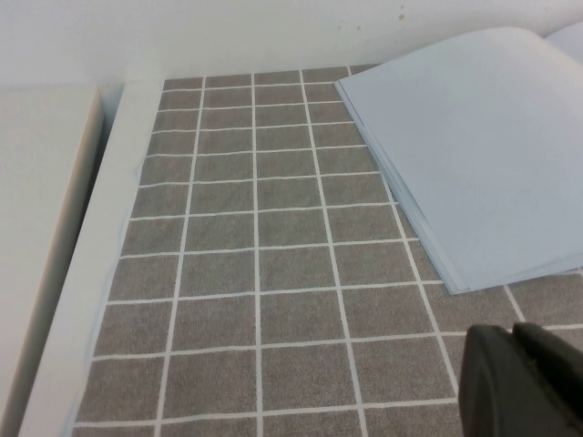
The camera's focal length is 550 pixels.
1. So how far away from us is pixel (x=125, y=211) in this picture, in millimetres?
428mm
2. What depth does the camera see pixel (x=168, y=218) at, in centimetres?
41.7cm
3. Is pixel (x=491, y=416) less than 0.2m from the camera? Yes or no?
yes
